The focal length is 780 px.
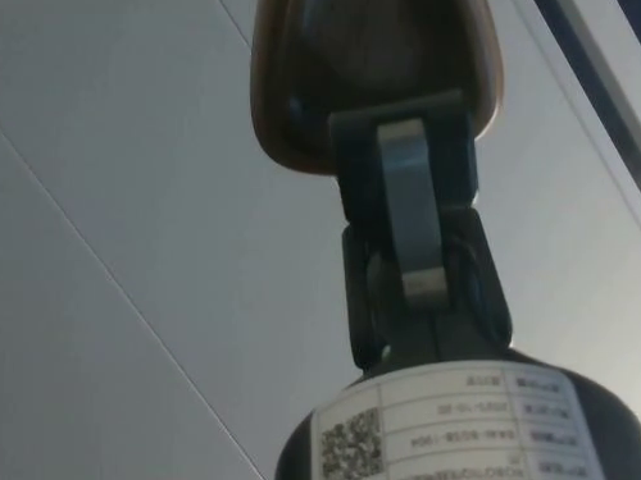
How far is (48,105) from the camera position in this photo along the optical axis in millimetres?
934

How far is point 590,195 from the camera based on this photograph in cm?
123.2

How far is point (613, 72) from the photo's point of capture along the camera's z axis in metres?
1.552

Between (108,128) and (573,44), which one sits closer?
(108,128)

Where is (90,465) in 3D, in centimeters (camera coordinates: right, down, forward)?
(-32.0, 31.4, 107.4)

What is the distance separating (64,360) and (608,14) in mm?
1172

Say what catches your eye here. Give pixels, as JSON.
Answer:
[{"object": "cup", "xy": [373, 33]}]

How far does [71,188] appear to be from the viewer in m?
0.967

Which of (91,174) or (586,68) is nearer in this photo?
(91,174)

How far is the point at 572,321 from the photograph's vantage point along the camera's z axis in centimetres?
128.2

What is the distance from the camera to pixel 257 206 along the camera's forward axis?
3.431ft

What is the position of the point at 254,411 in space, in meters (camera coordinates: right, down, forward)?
(-0.096, 0.251, 1.132)

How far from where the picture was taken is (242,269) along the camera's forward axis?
106.4 centimetres

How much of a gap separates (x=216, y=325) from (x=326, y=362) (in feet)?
0.608

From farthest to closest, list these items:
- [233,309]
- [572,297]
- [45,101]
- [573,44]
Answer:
[573,44] > [572,297] > [233,309] > [45,101]

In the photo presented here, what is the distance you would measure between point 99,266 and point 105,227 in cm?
5.4

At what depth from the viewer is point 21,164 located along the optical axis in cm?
94.3

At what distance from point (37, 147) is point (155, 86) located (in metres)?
0.162
